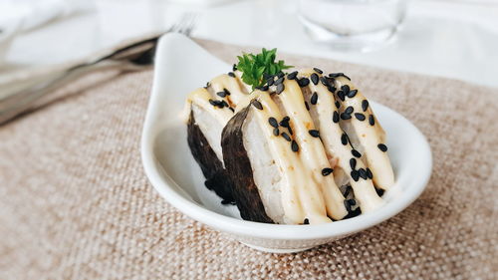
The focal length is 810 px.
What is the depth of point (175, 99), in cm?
26.0
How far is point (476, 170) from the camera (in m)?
0.272
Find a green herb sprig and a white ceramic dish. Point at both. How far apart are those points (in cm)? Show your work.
Green herb sprig: pixel (259, 67), depth ≈ 22.9 cm
White ceramic dish: pixel (207, 205), depth ≈ 23.2 cm
Difference in the image plane ≈ 4.2 cm
Depth difference = 23.2 - 22.9 = 0.3 cm
Distance = √(difference in the image plane² + depth difference²) = √(4.2² + 0.3²) = 4.2 cm
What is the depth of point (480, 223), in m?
0.251
